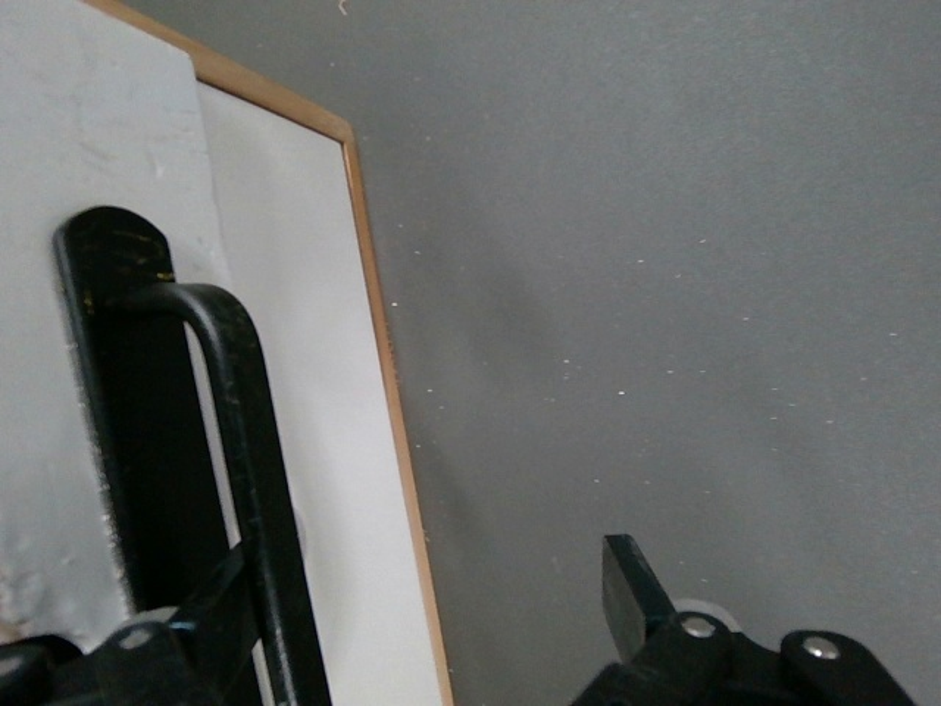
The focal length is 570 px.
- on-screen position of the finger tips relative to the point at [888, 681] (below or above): above
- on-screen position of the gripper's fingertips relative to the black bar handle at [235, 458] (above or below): below
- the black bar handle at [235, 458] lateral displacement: 4.1 centimeters to the left
